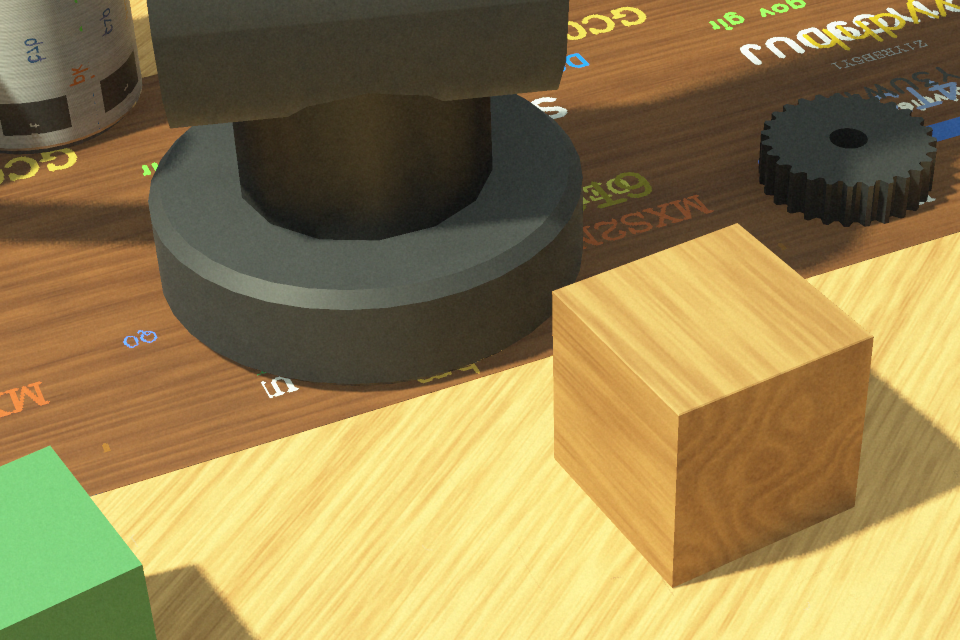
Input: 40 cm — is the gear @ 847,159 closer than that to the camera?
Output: no
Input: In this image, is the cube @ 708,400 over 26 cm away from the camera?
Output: yes
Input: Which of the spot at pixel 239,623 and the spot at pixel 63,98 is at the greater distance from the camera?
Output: the spot at pixel 63,98
